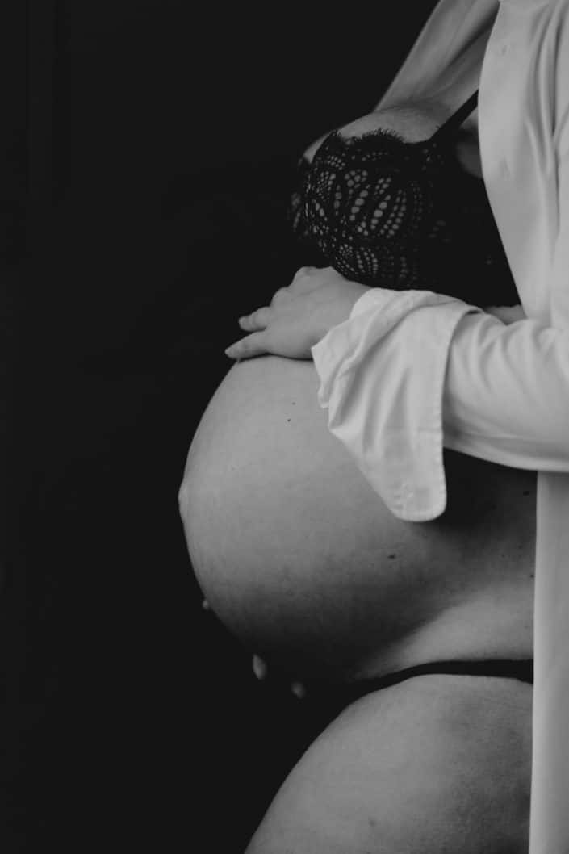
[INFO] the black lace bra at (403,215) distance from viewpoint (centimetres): 123.5
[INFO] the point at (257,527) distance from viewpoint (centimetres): 122.2
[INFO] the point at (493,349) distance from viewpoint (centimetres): 111.1
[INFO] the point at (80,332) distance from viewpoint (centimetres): 164.3
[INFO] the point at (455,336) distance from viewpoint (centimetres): 113.3
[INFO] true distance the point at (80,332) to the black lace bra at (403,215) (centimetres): 51.8
